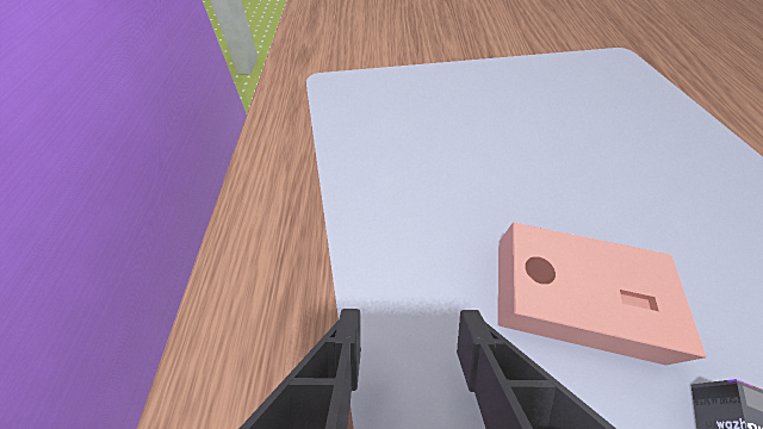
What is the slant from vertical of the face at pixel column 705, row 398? 0°
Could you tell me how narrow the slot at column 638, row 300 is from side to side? 0.7 centimeters
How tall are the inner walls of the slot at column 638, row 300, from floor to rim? 0.4 centimeters
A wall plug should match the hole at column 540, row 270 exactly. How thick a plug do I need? 1.4 centimeters
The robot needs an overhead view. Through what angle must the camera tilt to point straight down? 34°
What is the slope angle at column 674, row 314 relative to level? 0°
